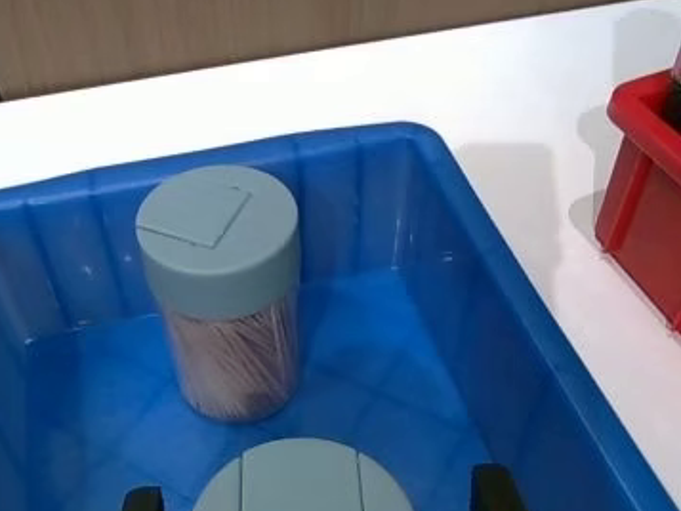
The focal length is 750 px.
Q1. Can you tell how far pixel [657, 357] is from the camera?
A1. 29.5 centimeters

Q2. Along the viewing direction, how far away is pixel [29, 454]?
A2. 24.6 centimeters

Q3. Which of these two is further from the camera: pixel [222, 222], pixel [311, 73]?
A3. pixel [311, 73]

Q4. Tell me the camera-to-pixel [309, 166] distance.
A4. 26.6 centimeters

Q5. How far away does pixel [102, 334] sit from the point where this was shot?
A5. 28.2 centimeters

